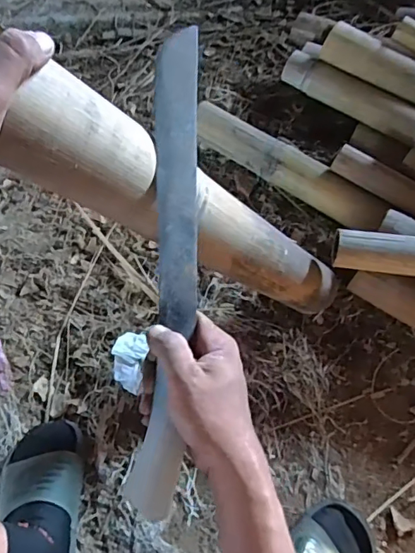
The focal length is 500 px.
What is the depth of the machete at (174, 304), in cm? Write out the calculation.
Endpoints: (189, 26), (152, 522)
Actual size ≈ 41.4 cm
Size in the image = √((189 - 152)² + (522 - 26)²) = 497 px
Depth = focal length × actual size / size in the image = 500 × 41.4 / 497 = 41.6 cm
